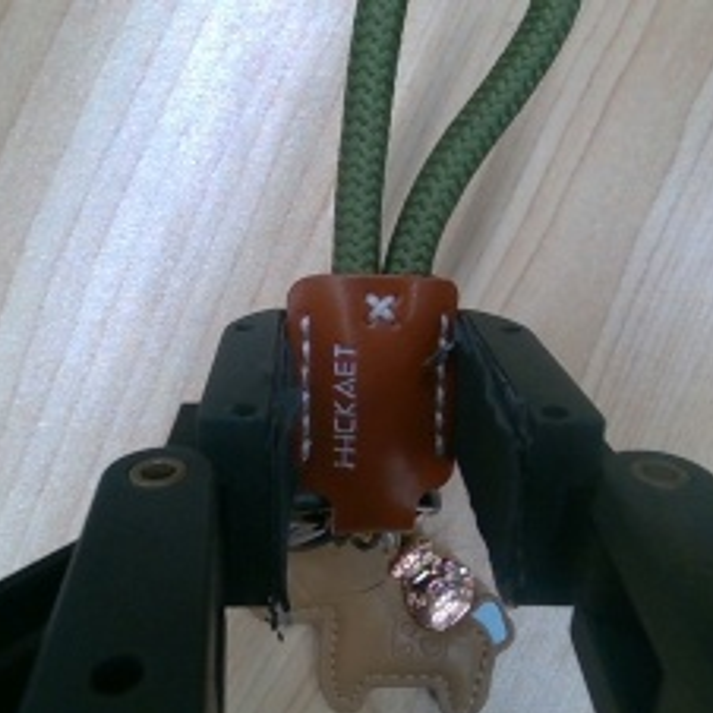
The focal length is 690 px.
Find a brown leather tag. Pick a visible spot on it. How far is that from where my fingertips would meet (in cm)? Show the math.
Where the fingertips would meet: pixel (358, 349), depth ≈ 10.8 cm
Brown leather tag: pixel (367, 323), depth ≈ 8.8 cm
Forward = object depth - fingertip depth = 8.8 - 10.8 = -2.0 cm
Right of the fingertips ≈ 0.0 cm
Down from the fingertips ≈ -0.2 cm
Straight-line distance = √(forward² + right² + down²) = √((-2.0)² + 0.0² + (-0.2)²) = 2.0 cm
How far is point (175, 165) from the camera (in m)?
0.143
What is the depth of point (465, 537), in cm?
14.4
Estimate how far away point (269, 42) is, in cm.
14.4
